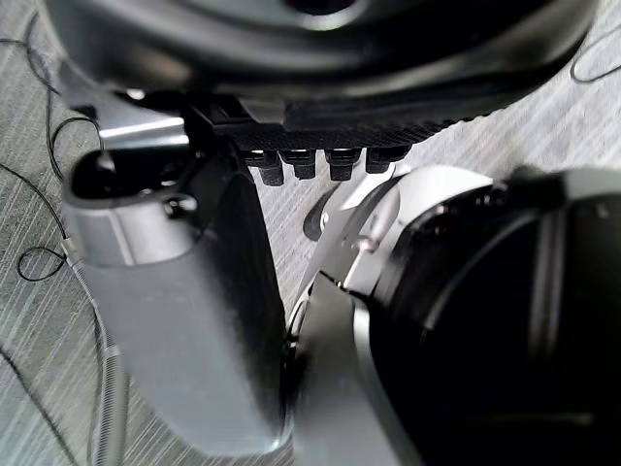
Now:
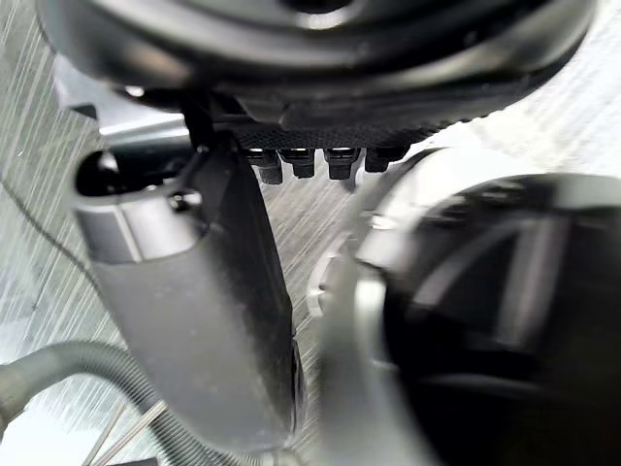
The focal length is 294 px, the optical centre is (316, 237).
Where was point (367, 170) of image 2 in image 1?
on the gripper
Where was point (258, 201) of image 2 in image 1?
on the gripper
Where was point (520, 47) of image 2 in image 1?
on the gripper
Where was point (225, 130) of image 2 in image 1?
on the gripper
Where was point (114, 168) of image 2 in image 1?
on the gripper
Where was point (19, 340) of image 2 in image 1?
out of view
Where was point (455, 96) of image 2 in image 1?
on the gripper
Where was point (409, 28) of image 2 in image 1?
on the gripper
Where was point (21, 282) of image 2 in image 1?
out of view
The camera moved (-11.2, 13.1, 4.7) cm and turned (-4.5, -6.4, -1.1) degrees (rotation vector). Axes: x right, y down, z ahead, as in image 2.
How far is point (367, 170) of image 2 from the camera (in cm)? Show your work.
Match in image 1: it moves with the camera, so can't triangulate
Estimated depth ≈ 11.5 cm
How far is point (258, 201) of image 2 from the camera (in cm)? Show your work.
Match in image 1: it moves with the camera, so can't triangulate
Estimated depth ≈ 7.3 cm
